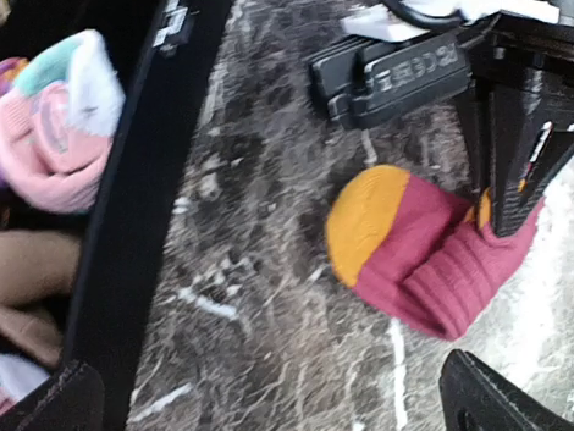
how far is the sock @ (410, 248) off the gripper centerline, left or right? 7.5 centimeters right.
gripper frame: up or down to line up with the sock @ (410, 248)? Down.
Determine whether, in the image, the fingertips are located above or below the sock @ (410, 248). Below.
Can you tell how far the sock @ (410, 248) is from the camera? Approximately 21.0 centimeters.
